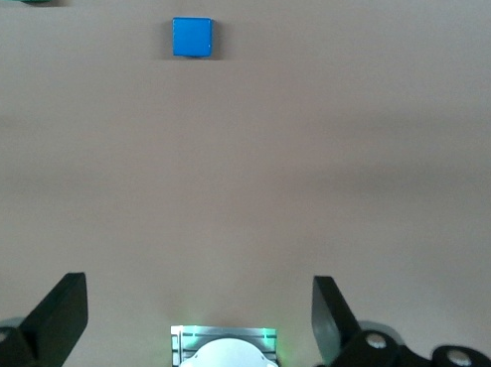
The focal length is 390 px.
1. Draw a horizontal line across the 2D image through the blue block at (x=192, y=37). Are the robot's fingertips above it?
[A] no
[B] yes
A
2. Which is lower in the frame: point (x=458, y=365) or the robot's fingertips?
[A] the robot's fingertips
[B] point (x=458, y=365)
B
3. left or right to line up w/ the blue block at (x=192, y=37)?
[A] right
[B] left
B
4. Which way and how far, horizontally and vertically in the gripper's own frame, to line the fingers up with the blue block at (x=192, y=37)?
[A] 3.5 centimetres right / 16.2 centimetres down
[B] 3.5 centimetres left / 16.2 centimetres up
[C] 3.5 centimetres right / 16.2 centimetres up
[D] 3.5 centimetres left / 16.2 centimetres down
B
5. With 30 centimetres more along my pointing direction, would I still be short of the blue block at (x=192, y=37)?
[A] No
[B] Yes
B
